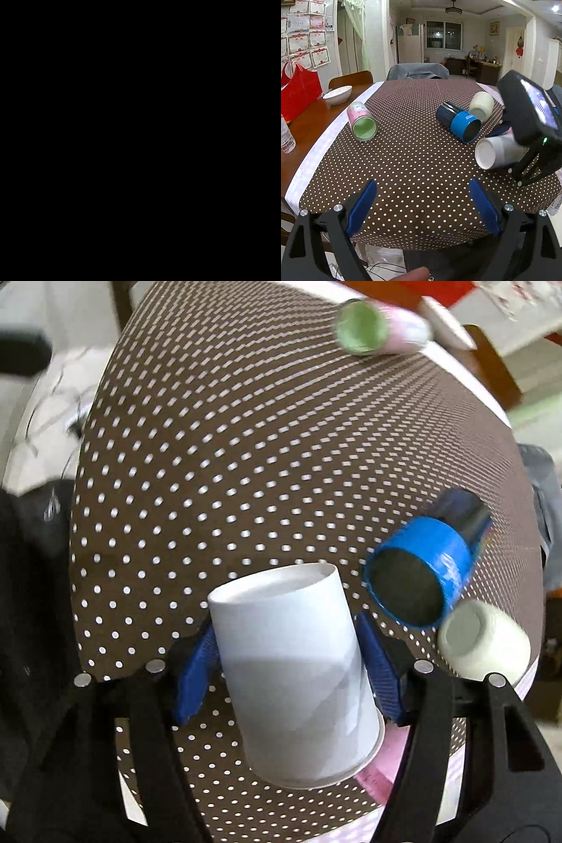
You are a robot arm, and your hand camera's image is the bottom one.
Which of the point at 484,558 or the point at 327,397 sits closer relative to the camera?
the point at 327,397

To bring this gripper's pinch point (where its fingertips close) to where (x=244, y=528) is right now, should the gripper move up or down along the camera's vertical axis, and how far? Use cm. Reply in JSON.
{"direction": "up", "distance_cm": 4.9}

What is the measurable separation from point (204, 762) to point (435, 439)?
364mm

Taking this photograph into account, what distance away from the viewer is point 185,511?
0.139m

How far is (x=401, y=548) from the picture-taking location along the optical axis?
0.143m

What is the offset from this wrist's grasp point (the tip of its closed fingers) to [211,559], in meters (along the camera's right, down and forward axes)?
(-0.043, -0.031, 0.012)

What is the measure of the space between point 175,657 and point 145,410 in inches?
5.62

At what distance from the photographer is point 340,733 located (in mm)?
78

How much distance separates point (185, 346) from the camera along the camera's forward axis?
0.143 metres

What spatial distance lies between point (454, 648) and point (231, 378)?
0.275 m

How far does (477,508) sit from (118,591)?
0.243 meters

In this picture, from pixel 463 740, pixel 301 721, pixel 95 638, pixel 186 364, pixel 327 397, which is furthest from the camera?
pixel 463 740

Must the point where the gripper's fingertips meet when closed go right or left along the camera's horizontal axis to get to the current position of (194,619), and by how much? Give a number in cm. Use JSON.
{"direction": "left", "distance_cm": 5.1}

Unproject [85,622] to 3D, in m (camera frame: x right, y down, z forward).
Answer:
(-0.103, 0.033, 0.111)

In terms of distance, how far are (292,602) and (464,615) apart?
0.626 ft

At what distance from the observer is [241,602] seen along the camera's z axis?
8.2 cm

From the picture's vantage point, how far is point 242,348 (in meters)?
0.162

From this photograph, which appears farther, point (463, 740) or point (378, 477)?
point (463, 740)

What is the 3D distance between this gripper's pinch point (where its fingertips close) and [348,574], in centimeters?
6.5

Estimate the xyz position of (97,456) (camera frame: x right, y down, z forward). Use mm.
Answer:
(-107, -59, 119)

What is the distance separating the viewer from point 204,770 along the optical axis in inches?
4.85

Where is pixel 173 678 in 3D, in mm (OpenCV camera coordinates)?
(-34, 36, 73)

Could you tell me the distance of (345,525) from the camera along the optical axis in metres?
0.179

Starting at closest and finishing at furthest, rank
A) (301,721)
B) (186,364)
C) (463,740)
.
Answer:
1. (301,721)
2. (186,364)
3. (463,740)

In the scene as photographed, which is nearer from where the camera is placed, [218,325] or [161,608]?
[161,608]

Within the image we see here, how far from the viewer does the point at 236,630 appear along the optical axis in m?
0.083

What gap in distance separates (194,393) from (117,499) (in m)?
0.085
